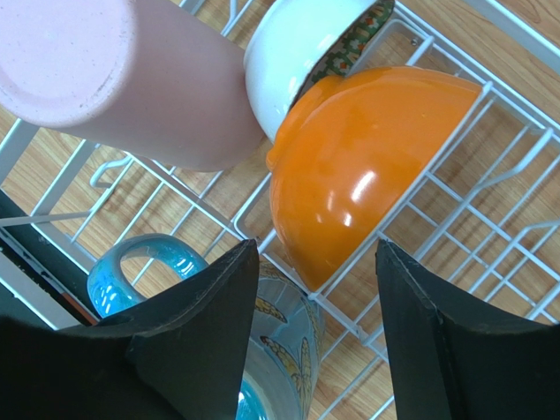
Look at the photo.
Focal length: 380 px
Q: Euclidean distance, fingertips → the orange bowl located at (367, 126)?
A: It measures 2.0 inches.
